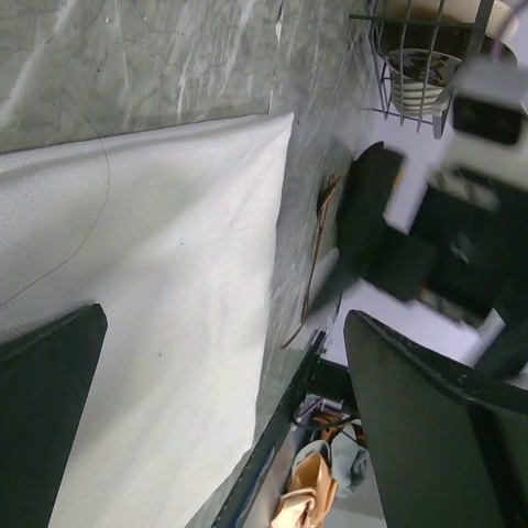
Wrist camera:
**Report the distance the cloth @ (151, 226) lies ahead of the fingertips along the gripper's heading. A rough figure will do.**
Approximately 38 millimetres.

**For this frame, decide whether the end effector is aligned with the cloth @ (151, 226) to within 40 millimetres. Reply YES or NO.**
YES

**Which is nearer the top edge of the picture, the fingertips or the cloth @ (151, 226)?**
The cloth @ (151, 226).

